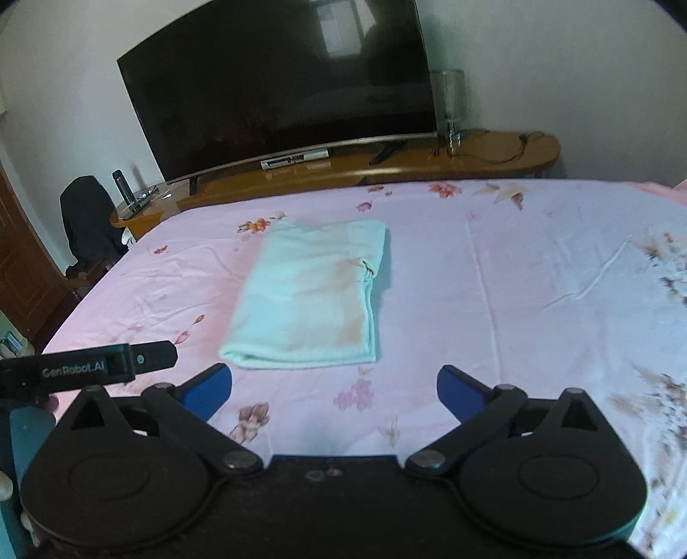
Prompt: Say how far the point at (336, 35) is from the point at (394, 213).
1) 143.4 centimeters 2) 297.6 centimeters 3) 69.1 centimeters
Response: 3

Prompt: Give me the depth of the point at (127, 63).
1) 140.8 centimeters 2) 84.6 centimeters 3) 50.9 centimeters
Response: 2

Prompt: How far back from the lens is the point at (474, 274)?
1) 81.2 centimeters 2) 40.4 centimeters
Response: 2

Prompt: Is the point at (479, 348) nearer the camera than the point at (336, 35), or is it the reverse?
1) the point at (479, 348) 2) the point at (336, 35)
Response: 1

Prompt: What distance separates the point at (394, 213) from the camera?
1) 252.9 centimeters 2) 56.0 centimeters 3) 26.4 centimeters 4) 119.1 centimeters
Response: 2

